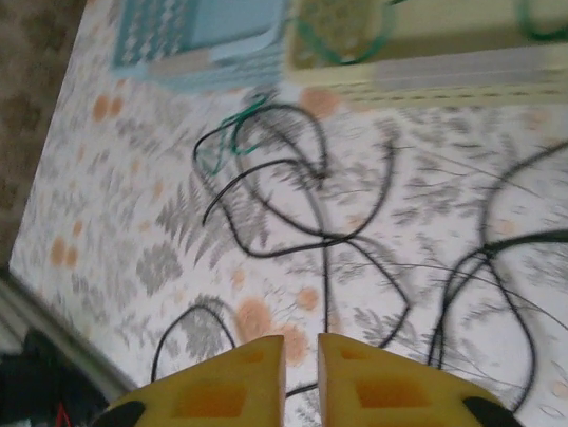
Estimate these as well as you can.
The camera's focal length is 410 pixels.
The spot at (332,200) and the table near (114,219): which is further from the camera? the table near (114,219)
